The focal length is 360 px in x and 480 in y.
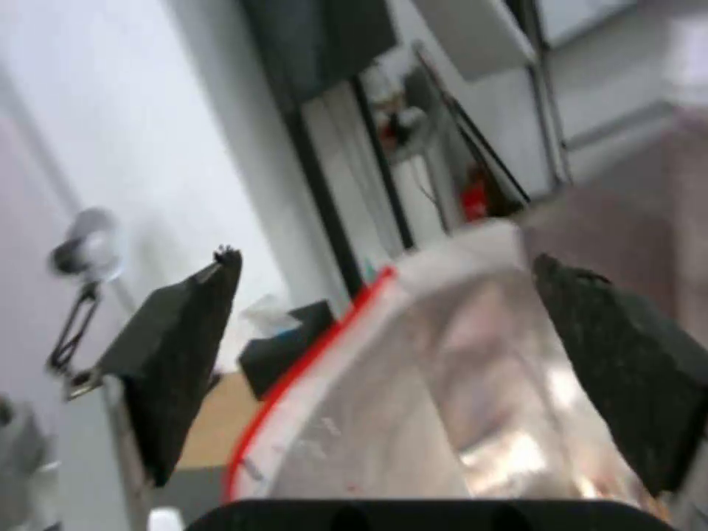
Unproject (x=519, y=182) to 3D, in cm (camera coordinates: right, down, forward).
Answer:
(128.8, -50.4, 280.0)

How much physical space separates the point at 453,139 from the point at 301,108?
2.173 m

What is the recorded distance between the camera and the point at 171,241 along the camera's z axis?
35.87 inches

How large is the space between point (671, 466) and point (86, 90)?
41.34 inches

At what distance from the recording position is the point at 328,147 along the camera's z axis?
1.084m

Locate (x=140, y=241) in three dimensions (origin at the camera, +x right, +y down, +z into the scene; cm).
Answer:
(-57.2, -5.3, 94.6)

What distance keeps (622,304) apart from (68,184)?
1.202 meters

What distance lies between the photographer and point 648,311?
0.279 feet

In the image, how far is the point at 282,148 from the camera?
90.7 cm

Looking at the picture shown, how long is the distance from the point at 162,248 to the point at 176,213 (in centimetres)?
11.0

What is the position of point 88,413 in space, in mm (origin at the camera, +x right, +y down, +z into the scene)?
(-49, 20, 65)

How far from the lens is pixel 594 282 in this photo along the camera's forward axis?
0.317ft

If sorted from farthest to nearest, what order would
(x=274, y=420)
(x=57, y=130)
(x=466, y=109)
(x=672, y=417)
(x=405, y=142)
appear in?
(x=466, y=109) > (x=405, y=142) > (x=57, y=130) > (x=274, y=420) > (x=672, y=417)

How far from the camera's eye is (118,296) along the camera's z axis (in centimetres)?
101.9

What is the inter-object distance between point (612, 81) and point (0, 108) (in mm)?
3121

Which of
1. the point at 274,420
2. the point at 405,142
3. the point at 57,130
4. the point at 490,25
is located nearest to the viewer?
the point at 274,420

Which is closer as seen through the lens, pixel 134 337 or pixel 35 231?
pixel 134 337

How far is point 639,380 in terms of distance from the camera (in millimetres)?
79

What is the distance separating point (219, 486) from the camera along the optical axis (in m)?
0.680

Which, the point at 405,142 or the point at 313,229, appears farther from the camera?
the point at 405,142

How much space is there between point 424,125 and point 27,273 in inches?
74.82

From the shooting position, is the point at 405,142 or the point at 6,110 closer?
the point at 6,110

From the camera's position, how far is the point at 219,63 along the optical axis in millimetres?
758
